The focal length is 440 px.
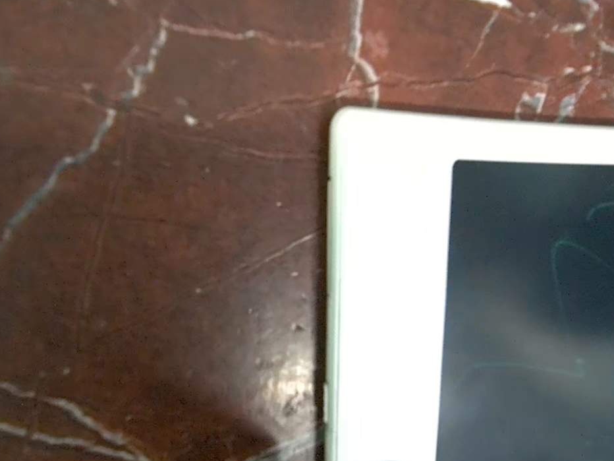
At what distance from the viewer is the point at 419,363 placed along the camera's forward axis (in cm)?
10.2

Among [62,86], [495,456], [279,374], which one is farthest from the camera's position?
[495,456]

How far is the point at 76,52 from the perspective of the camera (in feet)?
0.236

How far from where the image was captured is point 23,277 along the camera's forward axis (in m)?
0.073

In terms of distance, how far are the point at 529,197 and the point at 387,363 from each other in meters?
0.049

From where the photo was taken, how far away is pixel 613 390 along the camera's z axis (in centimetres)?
12.6

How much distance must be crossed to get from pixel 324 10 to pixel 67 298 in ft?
0.228

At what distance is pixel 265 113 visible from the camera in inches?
3.35

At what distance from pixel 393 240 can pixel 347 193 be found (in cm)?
1.4

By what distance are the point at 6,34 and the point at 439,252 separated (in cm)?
9.0

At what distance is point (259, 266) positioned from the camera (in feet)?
0.290

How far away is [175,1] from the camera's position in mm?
77

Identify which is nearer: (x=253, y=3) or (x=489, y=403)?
(x=253, y=3)

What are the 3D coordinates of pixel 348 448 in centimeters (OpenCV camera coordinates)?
(0.9, 4.5, 9.8)

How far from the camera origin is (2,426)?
0.246ft

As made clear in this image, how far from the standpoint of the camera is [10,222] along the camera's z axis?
7.1cm

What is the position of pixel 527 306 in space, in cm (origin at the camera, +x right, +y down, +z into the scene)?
(5.3, 1.7, 11.1)

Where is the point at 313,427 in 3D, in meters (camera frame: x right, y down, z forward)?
(0.001, 0.041, 0.098)

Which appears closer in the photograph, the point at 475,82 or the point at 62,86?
the point at 62,86

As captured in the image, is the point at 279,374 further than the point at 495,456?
No

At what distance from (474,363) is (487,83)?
6.0 cm

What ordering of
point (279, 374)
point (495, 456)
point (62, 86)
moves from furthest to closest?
point (495, 456), point (279, 374), point (62, 86)

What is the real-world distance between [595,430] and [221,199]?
0.386ft
